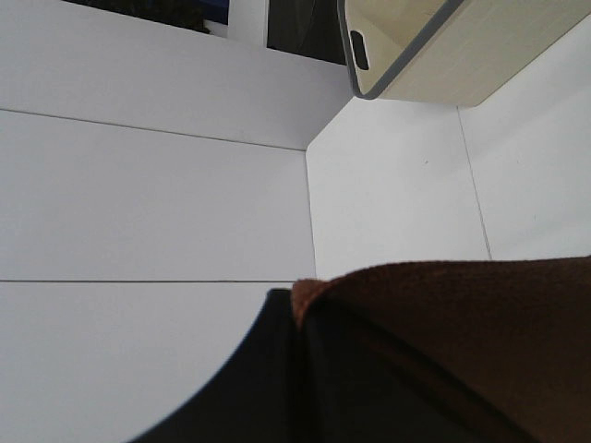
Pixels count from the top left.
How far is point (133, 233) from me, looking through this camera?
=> about 103.3 cm
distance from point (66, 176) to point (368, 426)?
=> about 109.9 cm
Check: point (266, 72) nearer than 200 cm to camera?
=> yes
